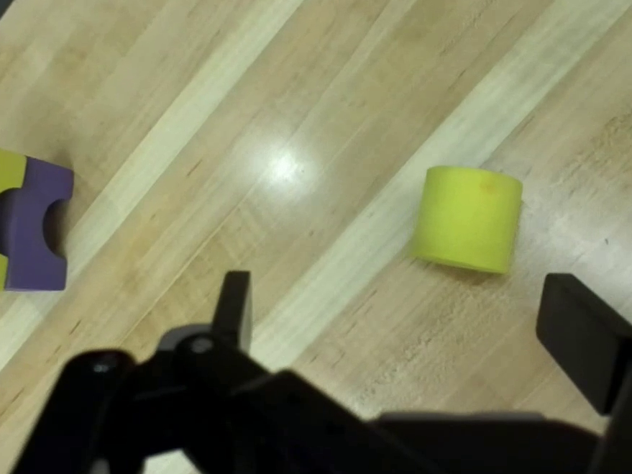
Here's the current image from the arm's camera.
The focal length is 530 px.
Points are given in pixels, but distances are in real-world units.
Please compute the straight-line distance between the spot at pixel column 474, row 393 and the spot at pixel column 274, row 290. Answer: 10.4cm.
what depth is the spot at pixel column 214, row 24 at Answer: 30.7cm.
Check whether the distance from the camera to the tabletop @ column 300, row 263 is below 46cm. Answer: Yes.
